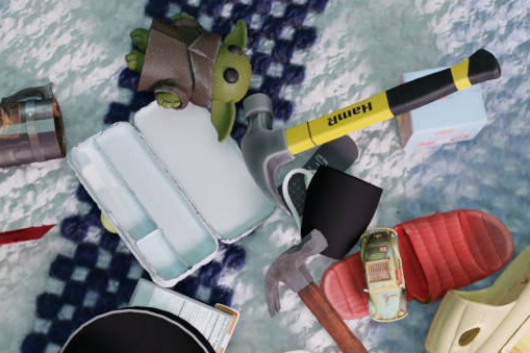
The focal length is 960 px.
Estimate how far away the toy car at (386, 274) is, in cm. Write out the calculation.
Endpoints: (377, 228), (391, 322)
True size ≈ 11.2 cm
Size in pixels = √((391 − 377)² + (322 − 228)²) = 95 px
Depth = focal length × true size / size in pixels = 960 × 11.2 / 95 = 113.2 cm
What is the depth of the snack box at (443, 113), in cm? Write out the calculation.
Endpoints: (396, 118), (487, 119)
True size ≈ 11.2 cm
Size in pixels = √((487 − 396)² + (119 − 118)²) = 91 px
Depth = focal length × true size / size in pixels = 960 × 11.2 / 91 = 118.2 cm
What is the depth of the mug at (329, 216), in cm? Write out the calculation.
Endpoints: (287, 180), (372, 218)
True size ≈ 11.4 cm
Size in pixels = √((372 − 287)² + (218 − 180)²) = 93 px
Depth = focal length × true size / size in pixels = 960 × 11.4 / 93 = 117.7 cm
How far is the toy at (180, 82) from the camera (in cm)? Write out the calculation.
Endpoints: (134, 30), (225, 138)
True size ≈ 17.3 cm
Size in pixels = √((225 − 134)² + (138 − 30)²) = 141 px
Depth = focal length × true size / size in pixels = 960 × 17.3 / 141 = 117.8 cm
